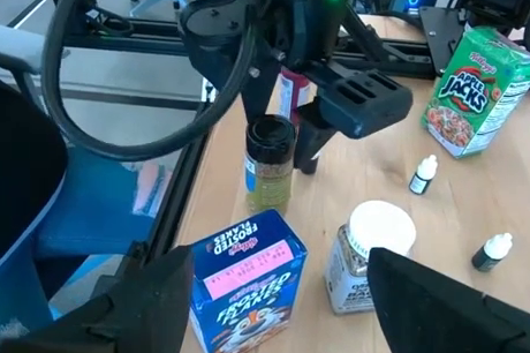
Shifting the gripper to the camera's left: is that moving closer to the white-capped jar?
No.

From the viewpoint of someone looking out from the camera, is the white-capped jar on their right or left?
Right.

